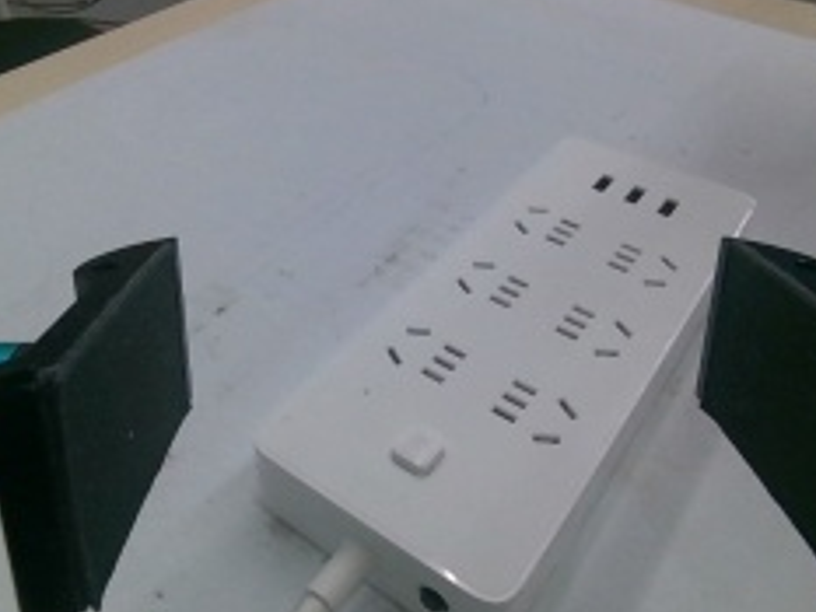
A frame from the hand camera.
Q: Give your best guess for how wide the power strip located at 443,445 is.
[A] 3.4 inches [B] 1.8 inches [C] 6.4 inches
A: [A] 3.4 inches
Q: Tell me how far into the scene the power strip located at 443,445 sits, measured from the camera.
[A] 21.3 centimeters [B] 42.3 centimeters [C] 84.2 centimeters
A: [A] 21.3 centimeters
